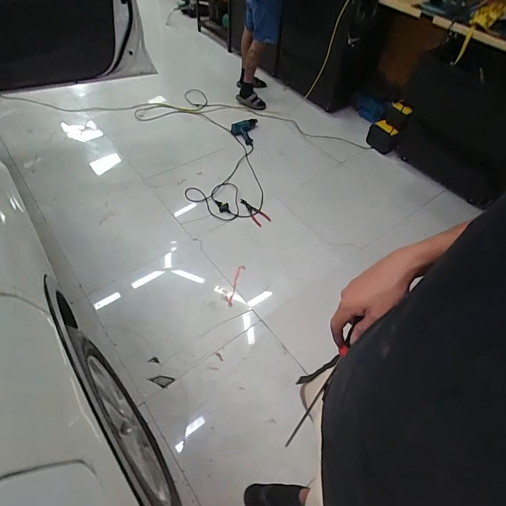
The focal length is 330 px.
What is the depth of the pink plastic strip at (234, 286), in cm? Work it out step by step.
Edges: (242, 265), (228, 305)
True span across the view ≈ 21.5 cm
Span in pixels = √((242 - 228)² + (305 - 265)²) = 42 px
Distance = focal length × true span / span in pixels = 330 × 21.5 / 42 = 168.9 cm
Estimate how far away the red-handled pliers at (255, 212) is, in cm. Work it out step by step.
Edges: (244, 199), (268, 221)
True span across the view ≈ 19.2 cm
Span in pixels = √((268 - 244)² + (221 - 199)²) = 33 px
Distance = focal length × true span / span in pixels = 330 × 19.2 / 33 = 192.0 cm
